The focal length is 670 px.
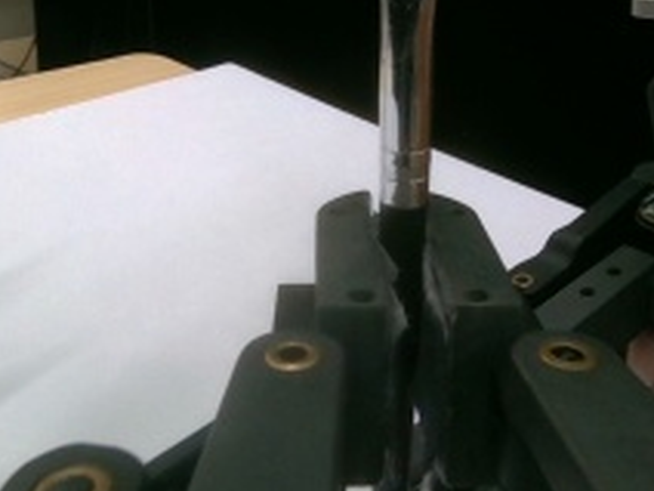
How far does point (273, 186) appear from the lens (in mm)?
431

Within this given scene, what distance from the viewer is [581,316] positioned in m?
0.152

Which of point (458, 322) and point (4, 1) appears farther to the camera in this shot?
point (4, 1)

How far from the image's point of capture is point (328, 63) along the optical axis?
1133 millimetres

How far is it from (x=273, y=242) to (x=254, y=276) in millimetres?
36

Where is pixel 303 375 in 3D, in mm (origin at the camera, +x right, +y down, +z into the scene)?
(-2, 13, 68)

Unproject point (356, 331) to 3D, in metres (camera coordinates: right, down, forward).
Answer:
(0.003, 0.010, 0.077)

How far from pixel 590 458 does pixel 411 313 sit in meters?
0.036

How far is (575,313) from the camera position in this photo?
15.4 cm

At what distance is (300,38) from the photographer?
3.790 ft

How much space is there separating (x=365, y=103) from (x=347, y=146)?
634 millimetres

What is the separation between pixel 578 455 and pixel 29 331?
276mm

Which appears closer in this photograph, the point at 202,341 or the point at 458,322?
the point at 458,322

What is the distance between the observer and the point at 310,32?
113.6 cm

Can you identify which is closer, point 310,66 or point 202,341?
point 202,341

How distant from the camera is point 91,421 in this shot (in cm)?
25.6

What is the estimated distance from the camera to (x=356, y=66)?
1.100 metres
